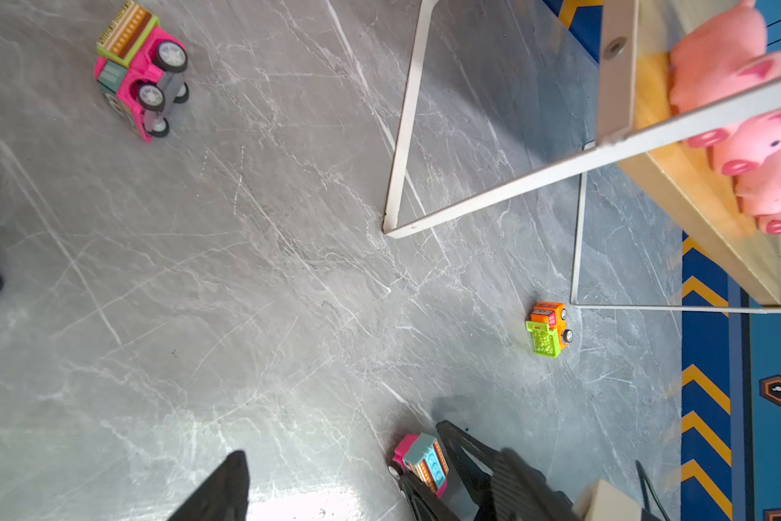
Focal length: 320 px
Is the gap between the fingertips and the pink car near (140, 69) smaller than 11 cm? no
Is the gap between the fingertips and the orange-green car near (547, 328) smaller than 71 cm? yes
